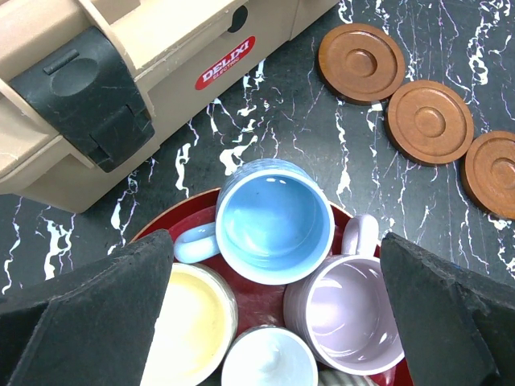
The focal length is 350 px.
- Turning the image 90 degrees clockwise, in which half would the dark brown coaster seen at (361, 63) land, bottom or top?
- bottom
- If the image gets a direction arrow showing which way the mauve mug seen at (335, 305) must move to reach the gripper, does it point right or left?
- left
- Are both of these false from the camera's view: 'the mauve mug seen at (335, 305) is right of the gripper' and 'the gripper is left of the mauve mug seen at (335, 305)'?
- no
